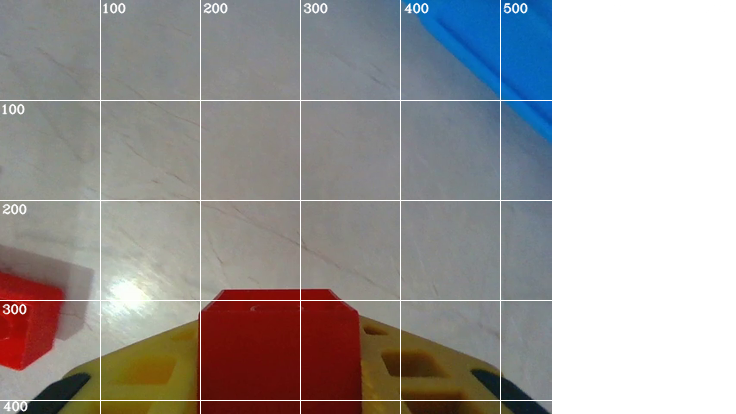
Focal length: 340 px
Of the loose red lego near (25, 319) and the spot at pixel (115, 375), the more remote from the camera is the loose red lego near (25, 319).
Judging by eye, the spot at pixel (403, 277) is 154 millimeters from the camera.
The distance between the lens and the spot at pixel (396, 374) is 67 millimeters.
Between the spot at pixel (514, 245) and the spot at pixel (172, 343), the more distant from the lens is the spot at pixel (514, 245).
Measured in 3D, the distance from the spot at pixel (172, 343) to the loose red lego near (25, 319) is 116 millimeters.
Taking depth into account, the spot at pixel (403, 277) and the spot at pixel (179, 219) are 107 millimeters apart.
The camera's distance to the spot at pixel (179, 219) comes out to 159 millimeters.
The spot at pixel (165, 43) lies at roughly 153 millimeters from the camera.
